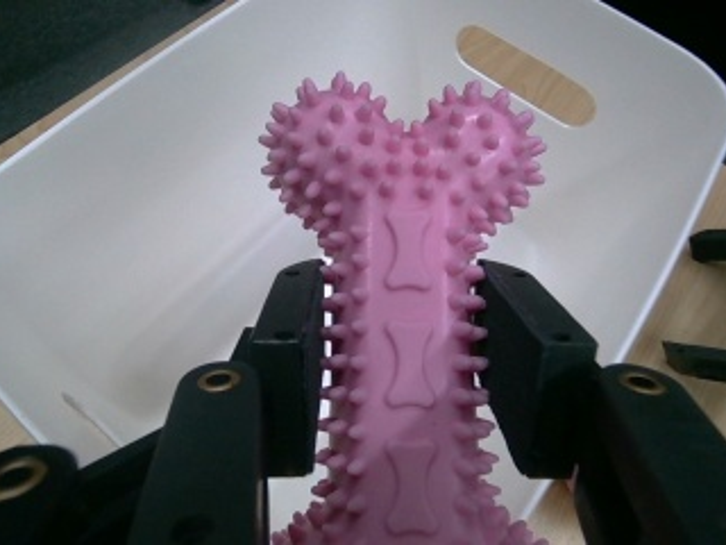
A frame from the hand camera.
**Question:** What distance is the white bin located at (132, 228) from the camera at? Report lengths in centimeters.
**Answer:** Around 21.4 cm.

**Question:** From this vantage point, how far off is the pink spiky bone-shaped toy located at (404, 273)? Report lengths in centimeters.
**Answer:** Around 8.5 cm.

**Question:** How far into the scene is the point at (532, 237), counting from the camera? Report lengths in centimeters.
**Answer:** Around 32.2 cm.

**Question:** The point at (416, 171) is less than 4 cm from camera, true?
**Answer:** Nope.

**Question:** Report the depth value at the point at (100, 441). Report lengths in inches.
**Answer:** Around 6.0 in.

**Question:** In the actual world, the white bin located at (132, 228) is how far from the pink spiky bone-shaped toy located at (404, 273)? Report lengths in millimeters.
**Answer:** Around 169 mm.

